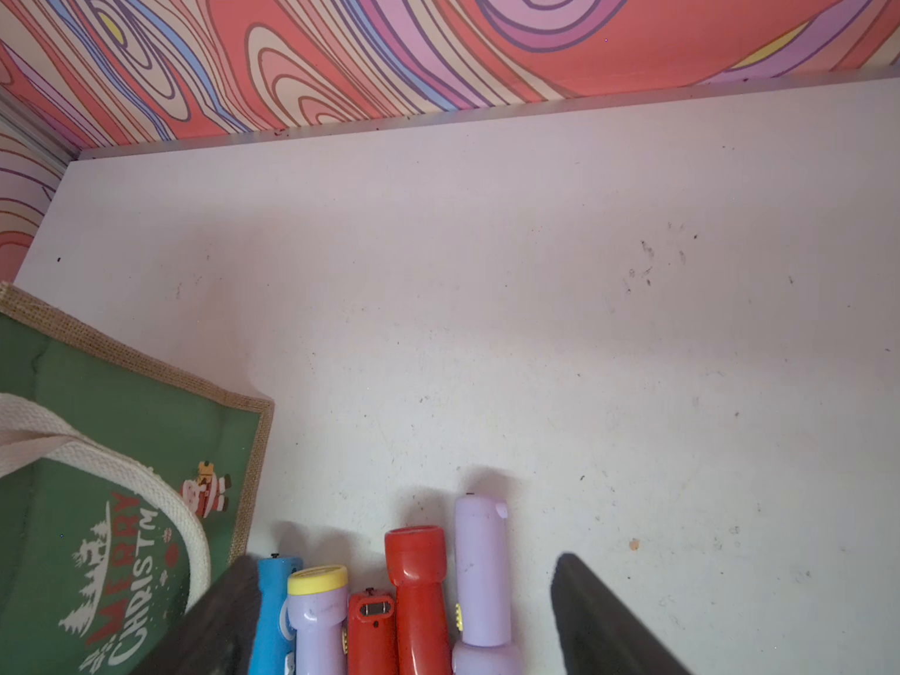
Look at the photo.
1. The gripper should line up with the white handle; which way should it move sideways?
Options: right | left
left
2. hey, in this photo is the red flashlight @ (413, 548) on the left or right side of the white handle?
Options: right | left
right
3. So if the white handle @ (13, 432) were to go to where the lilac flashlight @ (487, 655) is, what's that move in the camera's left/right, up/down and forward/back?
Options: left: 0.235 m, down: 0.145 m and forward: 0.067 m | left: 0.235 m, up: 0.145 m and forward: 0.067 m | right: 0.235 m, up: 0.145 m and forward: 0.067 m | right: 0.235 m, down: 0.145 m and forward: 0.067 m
right: 0.235 m, down: 0.145 m and forward: 0.067 m
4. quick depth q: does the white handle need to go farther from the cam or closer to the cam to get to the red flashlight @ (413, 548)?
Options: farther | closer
farther
